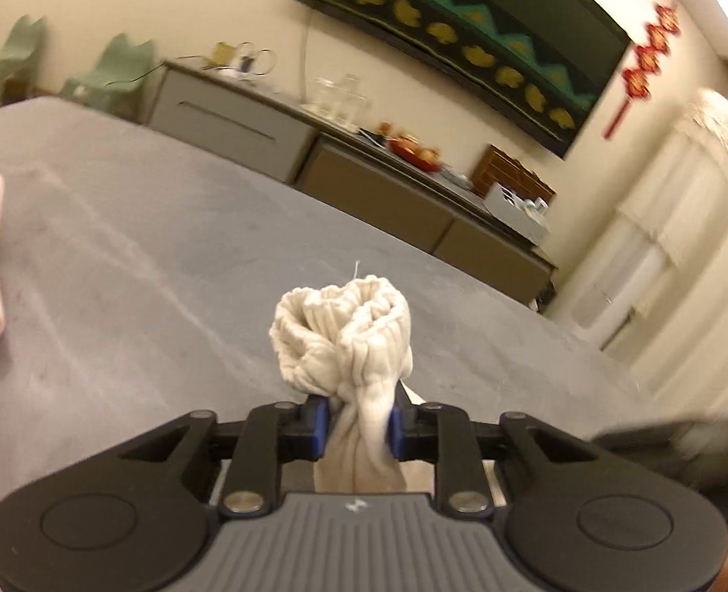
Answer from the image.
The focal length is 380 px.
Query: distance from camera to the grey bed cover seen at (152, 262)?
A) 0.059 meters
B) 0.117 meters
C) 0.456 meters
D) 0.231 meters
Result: D
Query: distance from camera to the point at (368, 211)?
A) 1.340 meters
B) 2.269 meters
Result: A
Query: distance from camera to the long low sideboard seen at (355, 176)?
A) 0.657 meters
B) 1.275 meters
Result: B
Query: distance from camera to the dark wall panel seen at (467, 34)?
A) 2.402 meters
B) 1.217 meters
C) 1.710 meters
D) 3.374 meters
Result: B
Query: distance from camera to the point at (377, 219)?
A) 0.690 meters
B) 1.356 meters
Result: B
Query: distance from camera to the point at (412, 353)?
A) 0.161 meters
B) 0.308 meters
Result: B
